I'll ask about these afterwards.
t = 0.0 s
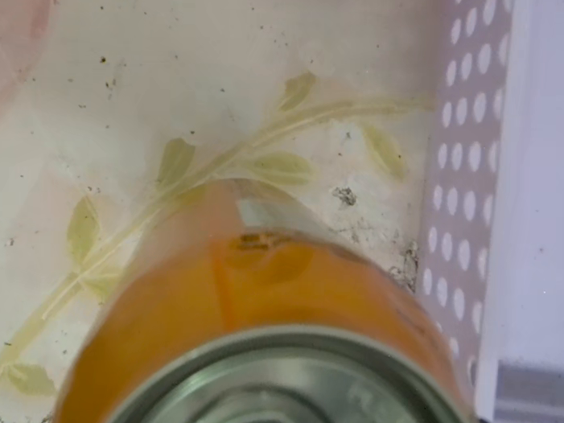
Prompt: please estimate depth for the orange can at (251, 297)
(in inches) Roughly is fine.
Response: 3

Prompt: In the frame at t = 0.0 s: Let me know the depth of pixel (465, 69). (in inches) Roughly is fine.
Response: 7

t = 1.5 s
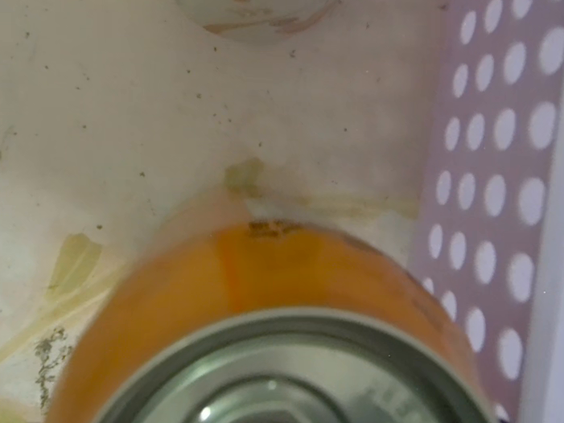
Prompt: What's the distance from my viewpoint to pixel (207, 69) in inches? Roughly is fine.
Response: 7

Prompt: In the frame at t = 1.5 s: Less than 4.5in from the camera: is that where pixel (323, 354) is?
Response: yes

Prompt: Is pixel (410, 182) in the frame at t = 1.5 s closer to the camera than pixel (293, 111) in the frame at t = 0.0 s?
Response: yes

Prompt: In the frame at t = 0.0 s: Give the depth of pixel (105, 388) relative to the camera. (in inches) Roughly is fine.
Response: 3

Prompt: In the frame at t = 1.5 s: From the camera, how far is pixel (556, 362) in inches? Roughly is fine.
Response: 7

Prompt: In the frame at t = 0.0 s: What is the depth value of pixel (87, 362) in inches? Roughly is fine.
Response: 3

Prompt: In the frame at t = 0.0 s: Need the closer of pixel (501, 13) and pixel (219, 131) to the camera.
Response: pixel (501, 13)

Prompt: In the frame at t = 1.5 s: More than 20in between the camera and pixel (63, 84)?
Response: no

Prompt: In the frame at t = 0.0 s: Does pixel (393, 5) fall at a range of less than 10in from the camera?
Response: yes

